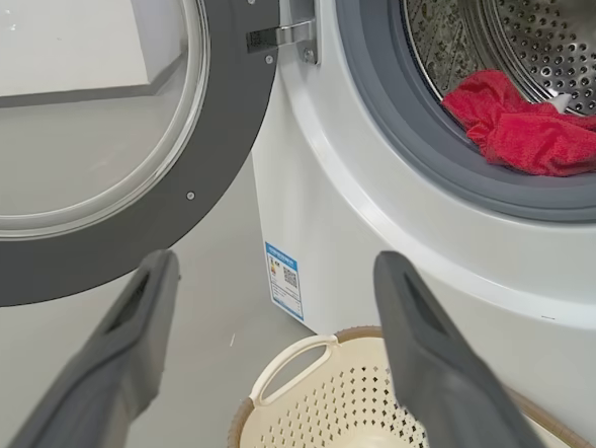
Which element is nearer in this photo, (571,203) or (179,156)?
(571,203)

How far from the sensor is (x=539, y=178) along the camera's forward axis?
42.4 cm

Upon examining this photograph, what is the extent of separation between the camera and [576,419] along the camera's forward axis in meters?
0.427

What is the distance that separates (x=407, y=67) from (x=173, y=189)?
259mm

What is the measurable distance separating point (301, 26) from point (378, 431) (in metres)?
0.451

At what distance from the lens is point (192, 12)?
407mm

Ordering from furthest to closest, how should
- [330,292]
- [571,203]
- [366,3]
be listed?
[330,292] → [366,3] → [571,203]

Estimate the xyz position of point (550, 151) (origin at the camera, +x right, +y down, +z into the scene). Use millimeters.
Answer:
(206, -60, 423)

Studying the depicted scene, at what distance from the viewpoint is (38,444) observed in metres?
0.061

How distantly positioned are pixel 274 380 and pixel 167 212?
0.656ft

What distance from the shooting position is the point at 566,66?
2.252ft

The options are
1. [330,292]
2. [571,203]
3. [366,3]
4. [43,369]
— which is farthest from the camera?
[43,369]

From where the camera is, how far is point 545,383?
43.6 centimetres

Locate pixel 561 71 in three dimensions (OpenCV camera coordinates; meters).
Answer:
(0.352, -0.206, 0.693)

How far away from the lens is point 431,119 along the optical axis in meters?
0.487

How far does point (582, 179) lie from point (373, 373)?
11.55 inches

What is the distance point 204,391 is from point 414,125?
44.0 cm

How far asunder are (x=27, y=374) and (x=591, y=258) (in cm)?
72.3

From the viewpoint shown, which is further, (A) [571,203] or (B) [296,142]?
(B) [296,142]

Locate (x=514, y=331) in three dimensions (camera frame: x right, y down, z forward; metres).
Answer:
(0.182, 0.091, 0.435)

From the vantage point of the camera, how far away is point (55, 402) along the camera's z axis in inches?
2.67

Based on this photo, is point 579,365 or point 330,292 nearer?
point 579,365

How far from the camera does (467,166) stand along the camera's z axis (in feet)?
1.428
